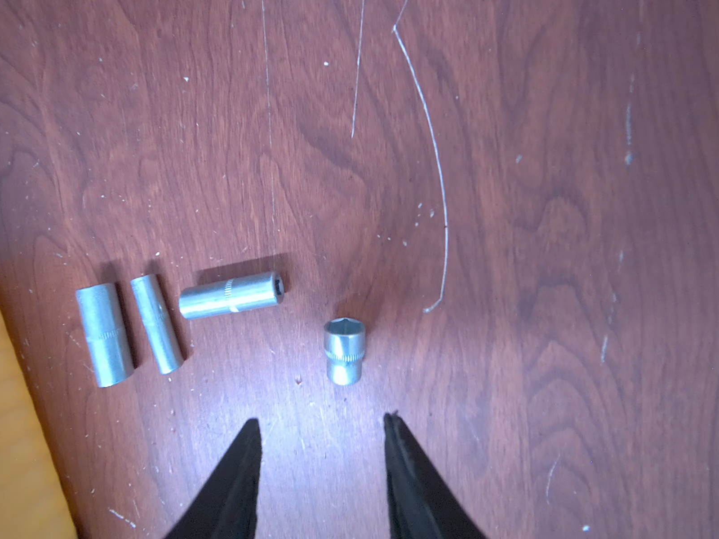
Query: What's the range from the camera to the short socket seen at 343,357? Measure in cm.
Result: 12.6 cm
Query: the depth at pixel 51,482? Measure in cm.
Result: 15.3 cm
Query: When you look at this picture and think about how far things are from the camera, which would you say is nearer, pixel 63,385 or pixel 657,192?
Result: pixel 657,192
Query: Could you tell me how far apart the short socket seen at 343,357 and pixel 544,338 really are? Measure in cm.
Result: 8.4 cm
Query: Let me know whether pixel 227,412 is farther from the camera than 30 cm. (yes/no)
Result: no
